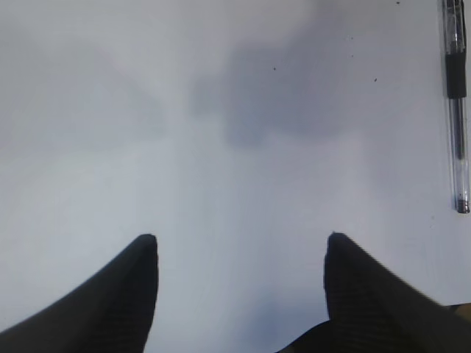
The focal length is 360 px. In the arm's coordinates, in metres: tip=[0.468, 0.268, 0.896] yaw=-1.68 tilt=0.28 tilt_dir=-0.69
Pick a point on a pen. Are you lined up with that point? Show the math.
Pen: at (455, 71)
Where the gripper would land: (211, 187)
Gap right in the picture ≈ 0.166 m
Gap up in the picture ≈ 0.078 m
Picture right, in the arm's axes = (cos(yaw), sin(yaw)) = (cos(-1.68), sin(-1.68)) = (-0.109, -0.994)
Picture up, in the arm's axes = (-sin(yaw), cos(yaw)) = (0.994, -0.109)
Move = gap right · picture right + gap up · picture up = 0.166 · (-0.109, -0.994) + 0.078 · (0.994, -0.109) = (0.059, -0.174) m
Target = tip + move = (0.468, 0.268) + (0.059, -0.174) = (0.527, 0.094) m
Distance to move = √(0.059² + (-0.174)²) = 0.184 m
Lined up (within 0.02 m)? 0.184 ≥ 0.02, so no
